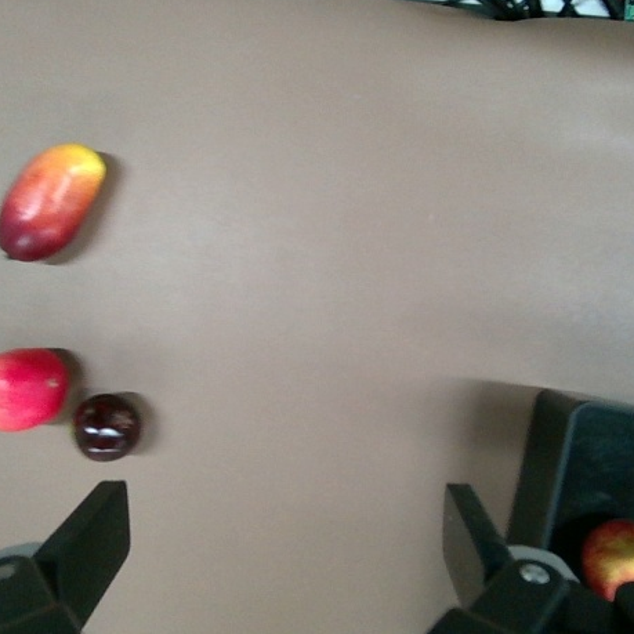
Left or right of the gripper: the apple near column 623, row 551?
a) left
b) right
b
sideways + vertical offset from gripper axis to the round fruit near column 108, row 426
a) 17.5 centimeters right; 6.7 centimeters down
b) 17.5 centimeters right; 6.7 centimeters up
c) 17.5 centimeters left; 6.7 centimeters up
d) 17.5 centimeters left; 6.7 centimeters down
d
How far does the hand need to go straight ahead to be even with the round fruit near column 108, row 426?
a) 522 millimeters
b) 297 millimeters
b
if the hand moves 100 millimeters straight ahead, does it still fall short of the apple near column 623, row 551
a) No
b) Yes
b
